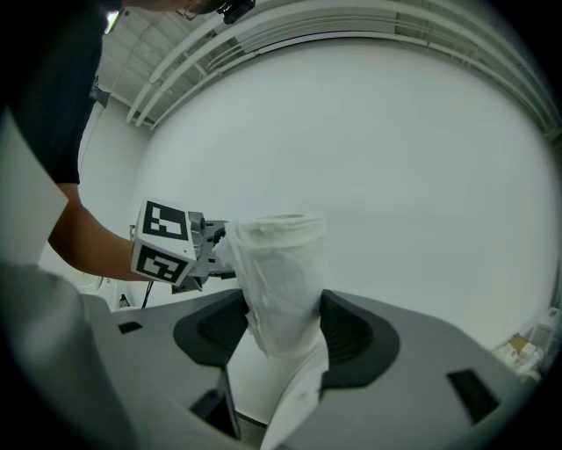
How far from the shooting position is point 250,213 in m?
0.42

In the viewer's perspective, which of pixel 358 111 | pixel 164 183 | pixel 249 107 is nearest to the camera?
pixel 358 111

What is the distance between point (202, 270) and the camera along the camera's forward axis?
0.17 m

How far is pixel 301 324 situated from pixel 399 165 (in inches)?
17.89

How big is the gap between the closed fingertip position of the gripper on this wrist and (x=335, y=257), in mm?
263

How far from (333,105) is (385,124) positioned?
8.10 inches

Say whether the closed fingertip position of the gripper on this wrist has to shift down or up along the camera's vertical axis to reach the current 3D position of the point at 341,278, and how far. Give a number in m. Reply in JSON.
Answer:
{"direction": "down", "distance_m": 0.088}

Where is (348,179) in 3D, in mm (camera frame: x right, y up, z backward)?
(185, 123, -337)

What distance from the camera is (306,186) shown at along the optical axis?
37.4 centimetres

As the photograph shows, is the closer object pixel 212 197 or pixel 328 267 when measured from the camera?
pixel 328 267

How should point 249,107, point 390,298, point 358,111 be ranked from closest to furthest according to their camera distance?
1. point 390,298
2. point 358,111
3. point 249,107

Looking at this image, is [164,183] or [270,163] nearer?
[270,163]

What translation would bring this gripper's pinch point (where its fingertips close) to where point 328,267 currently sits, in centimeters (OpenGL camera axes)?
(12.9, -6.2, -21.9)

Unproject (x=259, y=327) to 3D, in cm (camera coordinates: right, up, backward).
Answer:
(-1.7, -7.8, -8.4)

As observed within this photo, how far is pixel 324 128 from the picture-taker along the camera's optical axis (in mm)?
381

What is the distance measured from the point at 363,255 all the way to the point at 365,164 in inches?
9.96

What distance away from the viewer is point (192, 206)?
1.793 feet

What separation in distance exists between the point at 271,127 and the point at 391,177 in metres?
0.45

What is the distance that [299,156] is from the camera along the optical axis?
39.4cm

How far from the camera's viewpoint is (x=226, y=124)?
1.854ft

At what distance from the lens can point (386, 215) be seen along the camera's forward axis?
29.2 centimetres

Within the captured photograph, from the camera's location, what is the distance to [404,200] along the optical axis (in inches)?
10.96

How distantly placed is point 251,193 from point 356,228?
0.34 meters

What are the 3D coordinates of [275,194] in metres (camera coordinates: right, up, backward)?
(-0.021, 0.090, -0.405)

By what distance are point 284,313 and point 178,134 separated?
1.39 meters

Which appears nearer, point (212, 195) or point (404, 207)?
point (404, 207)

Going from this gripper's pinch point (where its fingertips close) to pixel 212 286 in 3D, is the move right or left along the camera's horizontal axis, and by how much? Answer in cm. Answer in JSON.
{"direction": "left", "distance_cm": 25.6}
